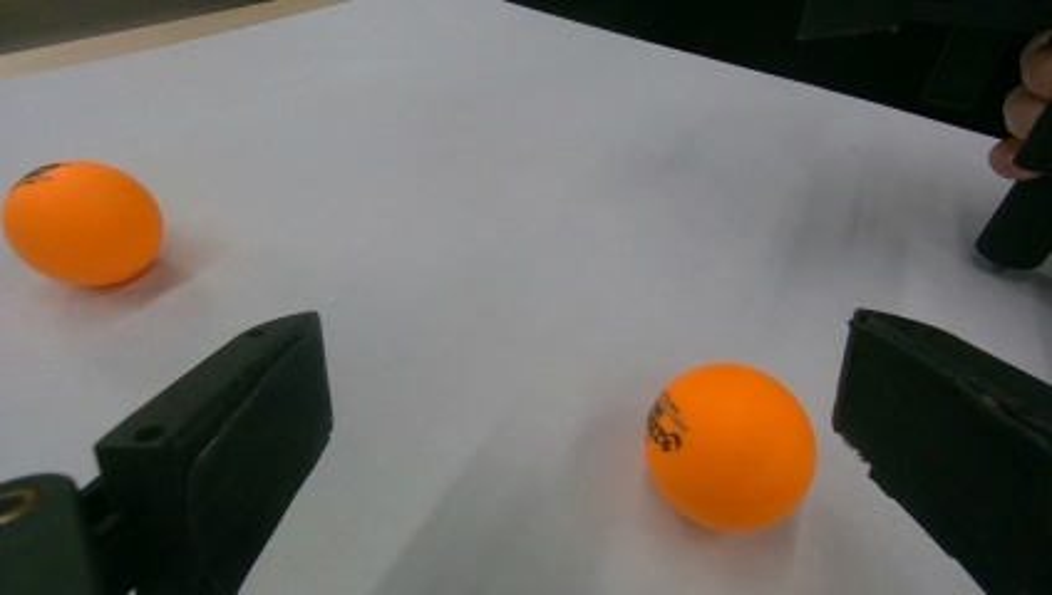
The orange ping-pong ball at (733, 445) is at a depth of 11.8 centimetres.
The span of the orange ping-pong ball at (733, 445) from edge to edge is 3.8 centimetres.
